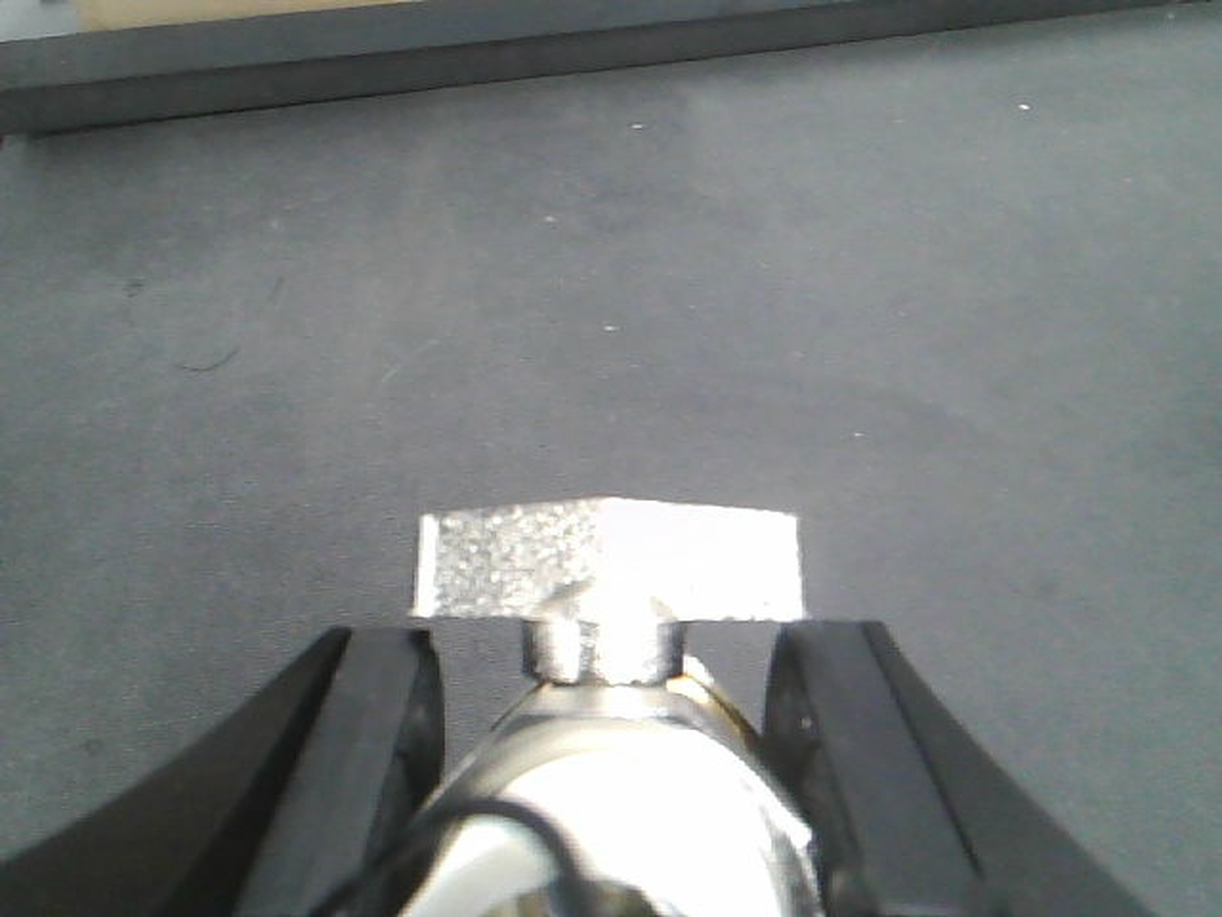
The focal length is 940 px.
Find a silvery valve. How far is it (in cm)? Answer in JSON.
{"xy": [604, 577], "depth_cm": 11.2}
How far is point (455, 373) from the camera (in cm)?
60.8
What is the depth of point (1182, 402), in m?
0.593
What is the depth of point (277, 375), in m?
0.609
